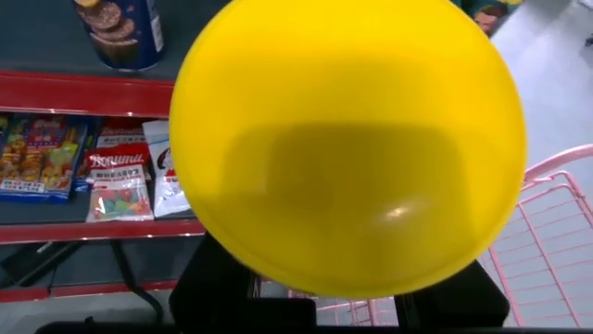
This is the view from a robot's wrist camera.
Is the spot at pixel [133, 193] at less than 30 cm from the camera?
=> no
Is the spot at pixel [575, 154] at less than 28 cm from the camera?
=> no
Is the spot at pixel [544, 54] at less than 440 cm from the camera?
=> yes
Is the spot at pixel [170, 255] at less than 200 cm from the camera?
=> yes
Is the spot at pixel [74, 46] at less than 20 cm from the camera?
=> no
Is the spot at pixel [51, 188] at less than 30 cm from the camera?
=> no
